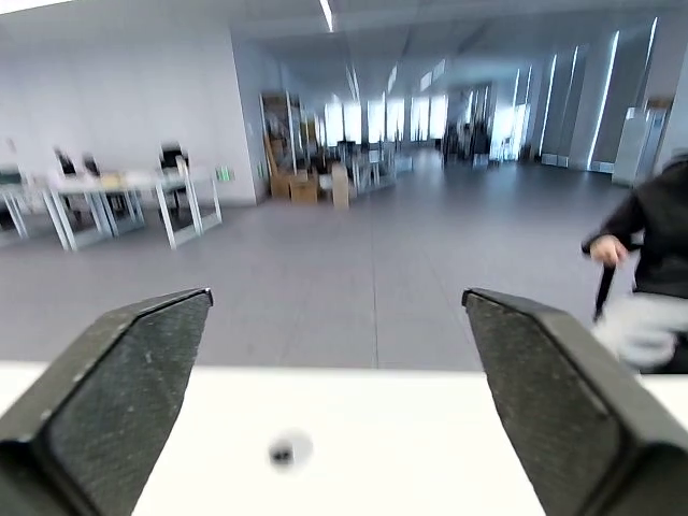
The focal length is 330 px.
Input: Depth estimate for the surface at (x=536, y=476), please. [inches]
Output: 2.8 in
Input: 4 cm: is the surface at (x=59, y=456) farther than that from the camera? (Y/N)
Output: Y
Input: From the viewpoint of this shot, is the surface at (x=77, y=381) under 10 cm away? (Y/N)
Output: Y
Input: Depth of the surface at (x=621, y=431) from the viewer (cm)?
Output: 6.2 cm
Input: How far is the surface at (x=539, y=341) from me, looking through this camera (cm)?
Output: 6.6 cm
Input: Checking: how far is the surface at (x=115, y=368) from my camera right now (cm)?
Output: 6.3 cm
